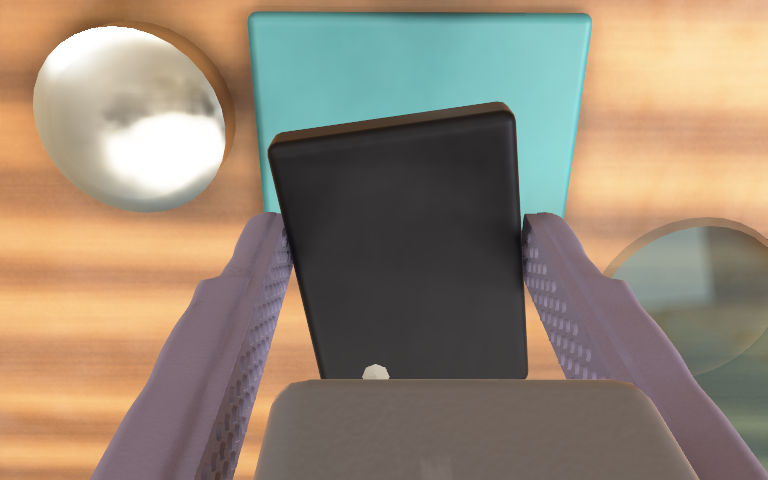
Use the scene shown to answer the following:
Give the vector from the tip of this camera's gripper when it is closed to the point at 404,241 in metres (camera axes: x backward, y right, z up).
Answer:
(0.015, -0.001, 0.000)

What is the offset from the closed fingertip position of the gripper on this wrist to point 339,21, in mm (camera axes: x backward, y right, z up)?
(-56, -23, 81)

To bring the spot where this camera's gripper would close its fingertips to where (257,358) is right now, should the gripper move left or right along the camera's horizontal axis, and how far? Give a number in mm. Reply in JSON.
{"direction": "left", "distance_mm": 32}

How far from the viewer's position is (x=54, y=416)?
0.316m

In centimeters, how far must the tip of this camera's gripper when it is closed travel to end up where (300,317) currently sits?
13.5

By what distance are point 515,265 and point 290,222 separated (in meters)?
0.059

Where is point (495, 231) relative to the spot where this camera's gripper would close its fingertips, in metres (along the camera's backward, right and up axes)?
(0.016, 0.022, 0.002)

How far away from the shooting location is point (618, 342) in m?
0.109

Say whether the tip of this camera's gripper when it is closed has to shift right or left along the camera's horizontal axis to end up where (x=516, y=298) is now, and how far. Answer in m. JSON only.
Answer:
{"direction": "right", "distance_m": 0.029}

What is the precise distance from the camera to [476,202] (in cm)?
14.9

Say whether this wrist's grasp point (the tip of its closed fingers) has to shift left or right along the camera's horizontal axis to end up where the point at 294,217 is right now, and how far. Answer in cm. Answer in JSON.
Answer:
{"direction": "left", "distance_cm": 2.8}

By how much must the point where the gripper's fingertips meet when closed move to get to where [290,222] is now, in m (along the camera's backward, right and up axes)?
(0.017, -0.029, 0.004)

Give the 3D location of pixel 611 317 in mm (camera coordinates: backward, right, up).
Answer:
(-116, 44, -15)

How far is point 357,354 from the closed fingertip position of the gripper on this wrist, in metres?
0.035

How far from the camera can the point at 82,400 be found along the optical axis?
31.1cm

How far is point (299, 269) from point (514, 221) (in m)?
0.056

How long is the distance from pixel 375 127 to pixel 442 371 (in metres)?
0.072

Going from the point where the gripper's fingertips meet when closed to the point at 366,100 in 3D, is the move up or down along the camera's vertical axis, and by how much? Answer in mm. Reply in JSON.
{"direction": "up", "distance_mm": 55}

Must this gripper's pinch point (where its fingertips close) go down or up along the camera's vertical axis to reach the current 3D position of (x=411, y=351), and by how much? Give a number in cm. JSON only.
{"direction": "down", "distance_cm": 3.1}

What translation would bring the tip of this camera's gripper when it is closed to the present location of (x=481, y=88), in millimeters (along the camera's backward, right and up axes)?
(-66, 32, 59)
